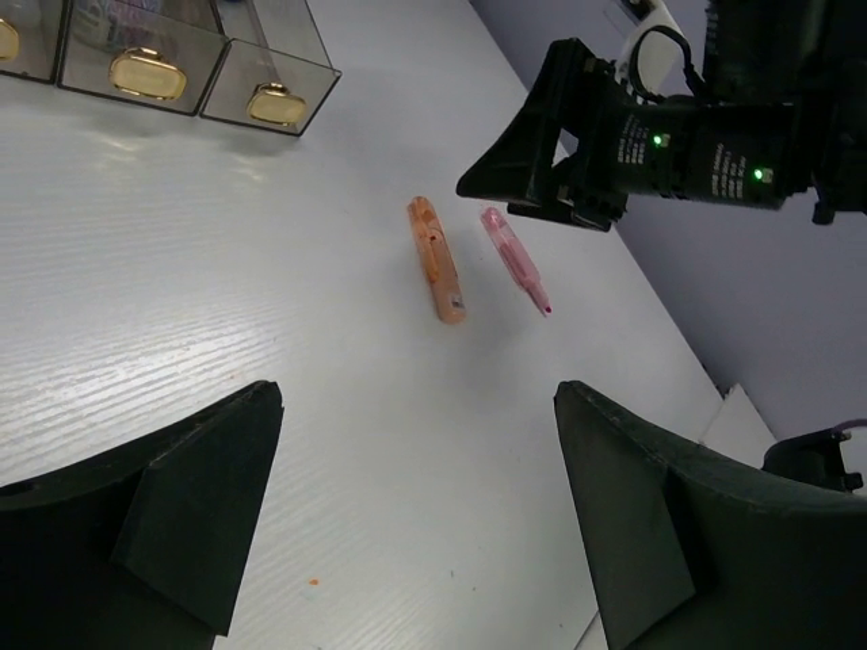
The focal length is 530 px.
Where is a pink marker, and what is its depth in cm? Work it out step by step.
Pixel: (524, 274)
Opposite edges: (486, 209), (549, 313)
Size in the image = sqrt((549 - 486)^2 + (313 - 209)^2) = 122 px
Physical size: about 11.8 cm
Distance from the camera = focal length * physical size / size in the image = 530 * 11.8 / 122 = 51.3 cm
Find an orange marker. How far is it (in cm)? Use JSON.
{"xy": [428, 236], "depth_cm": 43.7}
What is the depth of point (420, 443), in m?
0.35
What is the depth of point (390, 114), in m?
0.50
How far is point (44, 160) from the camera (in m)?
0.28
